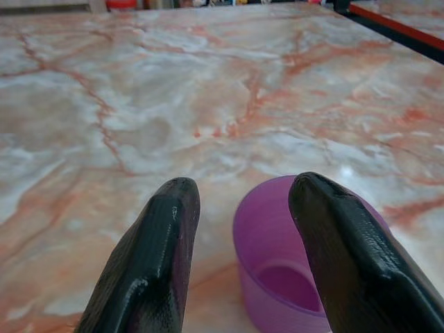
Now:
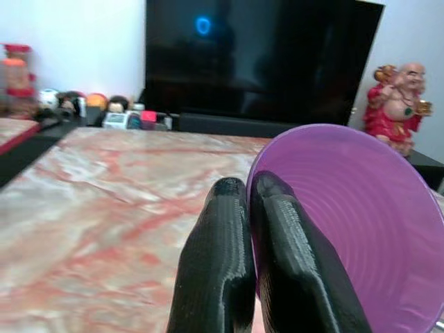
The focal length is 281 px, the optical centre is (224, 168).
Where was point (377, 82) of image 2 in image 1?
out of view
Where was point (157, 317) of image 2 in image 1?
[361, 123]
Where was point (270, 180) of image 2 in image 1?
on the gripper
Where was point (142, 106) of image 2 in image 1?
out of view
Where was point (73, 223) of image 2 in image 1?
[229, 79]
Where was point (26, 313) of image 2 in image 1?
[263, 131]
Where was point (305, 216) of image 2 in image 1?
on the gripper
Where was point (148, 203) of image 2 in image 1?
[275, 59]
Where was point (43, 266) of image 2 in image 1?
[241, 107]
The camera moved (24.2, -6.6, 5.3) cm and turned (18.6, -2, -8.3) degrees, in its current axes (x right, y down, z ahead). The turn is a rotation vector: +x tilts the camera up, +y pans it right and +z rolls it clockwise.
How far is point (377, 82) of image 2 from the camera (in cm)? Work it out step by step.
Same point in image 1: out of view, so can't triangulate
Depth ≈ 142.5 cm
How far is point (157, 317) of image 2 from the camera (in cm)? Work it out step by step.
Same point in image 1: (361, 123)
Lens distortion: small
Without the rotation = (361, 123) rotated by (-18.6, 2, 8.3) degrees = (374, 237)
Shift in x = 374 - 157 = 217 px
Pixels from centre = 374 - 224 = 150 px
Depth = (focal length * move right - pixels from centre * move ahead) / shift = (281 * 24.2 - 150 * 5.3) / 217 = (6800.2 - 795) / 217 = 6005.2 / 217 = 27.7 cm
